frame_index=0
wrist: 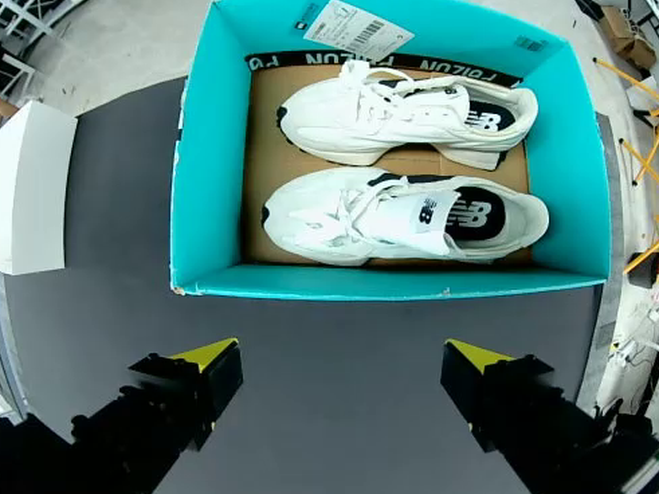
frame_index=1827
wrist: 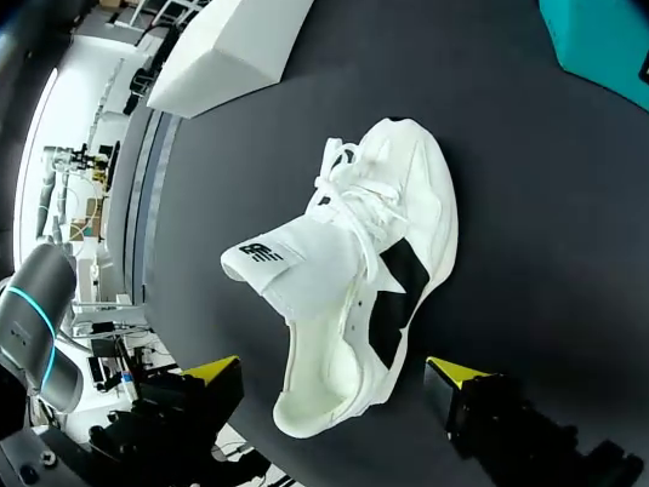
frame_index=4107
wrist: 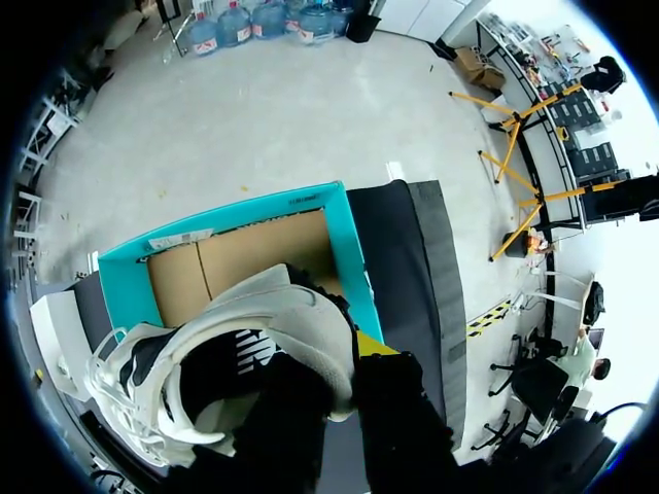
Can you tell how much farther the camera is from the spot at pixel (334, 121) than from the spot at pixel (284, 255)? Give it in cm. 84.3cm
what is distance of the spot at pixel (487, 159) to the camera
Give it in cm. 152.2cm
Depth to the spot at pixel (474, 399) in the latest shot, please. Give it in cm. 146.5cm
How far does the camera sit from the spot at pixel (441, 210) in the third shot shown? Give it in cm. 47.2cm
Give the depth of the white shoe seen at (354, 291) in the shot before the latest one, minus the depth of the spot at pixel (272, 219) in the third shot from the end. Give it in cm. -12.8cm
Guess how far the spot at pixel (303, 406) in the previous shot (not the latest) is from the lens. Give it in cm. 17.9cm
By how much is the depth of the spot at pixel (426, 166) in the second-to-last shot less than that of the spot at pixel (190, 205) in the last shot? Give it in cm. 82.7cm
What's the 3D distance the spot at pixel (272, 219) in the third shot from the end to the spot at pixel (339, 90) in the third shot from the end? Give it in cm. 15.3cm
